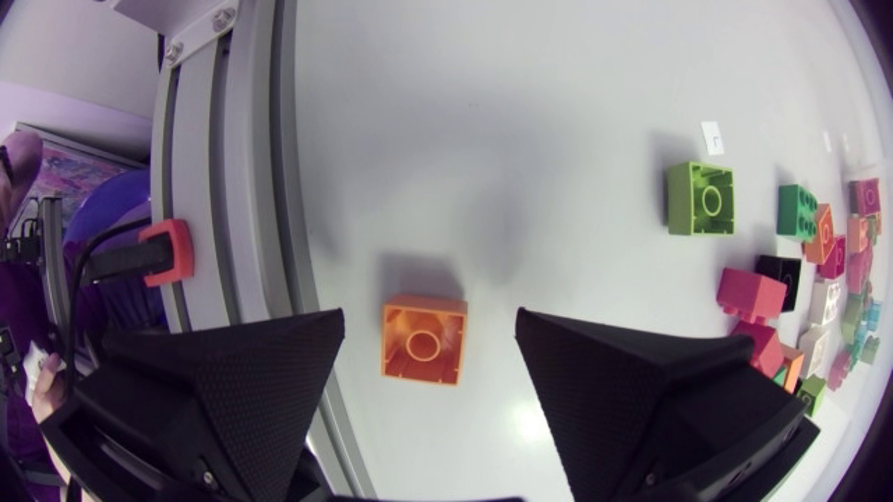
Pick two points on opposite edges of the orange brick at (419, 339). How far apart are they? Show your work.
Actual size: about 3.1 cm
Edges: (383, 336), (463, 343)
Size in the image = sqrt((463 - 383)^2 + (343 - 336)^2) = 80 px
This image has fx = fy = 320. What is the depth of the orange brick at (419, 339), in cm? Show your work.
Distance = focal length * actual size / size in the image = 320 * 3.1 / 80 = 12.4 cm
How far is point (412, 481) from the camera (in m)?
0.14
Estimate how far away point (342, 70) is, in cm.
13.9
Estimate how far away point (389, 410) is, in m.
0.14
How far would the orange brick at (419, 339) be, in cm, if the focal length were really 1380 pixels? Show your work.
Distance = focal length * actual size / size in the image = 1380 * 3.1 / 80 = 53.5 cm
